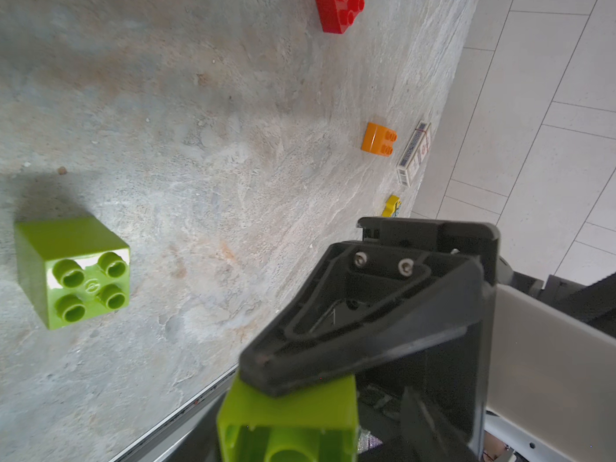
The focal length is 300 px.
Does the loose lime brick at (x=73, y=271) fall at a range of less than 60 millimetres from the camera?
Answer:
no
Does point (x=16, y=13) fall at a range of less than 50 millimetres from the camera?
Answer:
no
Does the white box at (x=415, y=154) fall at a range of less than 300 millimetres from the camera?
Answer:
no
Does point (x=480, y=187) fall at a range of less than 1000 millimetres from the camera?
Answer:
yes
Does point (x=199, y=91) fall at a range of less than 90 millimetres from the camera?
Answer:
no
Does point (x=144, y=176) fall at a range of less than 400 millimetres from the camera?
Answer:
yes
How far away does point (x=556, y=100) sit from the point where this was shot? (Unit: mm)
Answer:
511 millimetres
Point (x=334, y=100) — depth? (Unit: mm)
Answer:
279 millimetres
